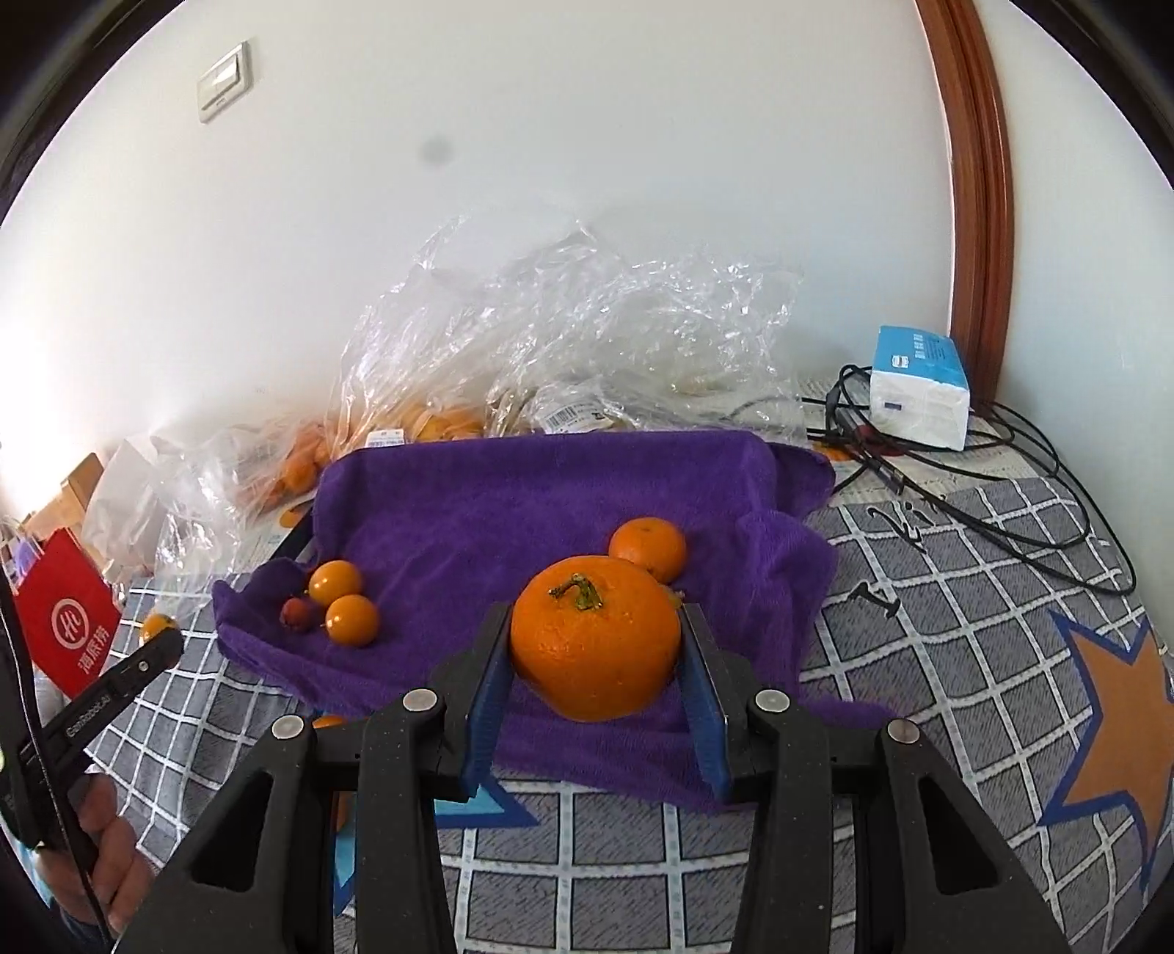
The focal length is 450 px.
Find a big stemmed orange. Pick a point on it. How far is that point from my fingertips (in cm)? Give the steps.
Where the fingertips would meet: pixel (600, 623), depth: about 12.9 cm
Big stemmed orange: pixel (595, 646), depth: about 9.0 cm
Ahead = object depth - fingertip depth = 9.0 - 12.9 = -3.9 cm
Right of the fingertips: about -0.1 cm
Down from the fingertips: about -0.6 cm
Straight-line distance = sqrt(ahead^2 + right^2 + down^2) = sqrt((-3.9)^2 + (-0.1)^2 + (-0.6)^2) = 3.9 cm
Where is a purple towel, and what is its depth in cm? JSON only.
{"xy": [514, 507], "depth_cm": 31.4}
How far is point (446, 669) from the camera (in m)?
0.08
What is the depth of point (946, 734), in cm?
12.9
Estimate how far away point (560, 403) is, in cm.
34.3
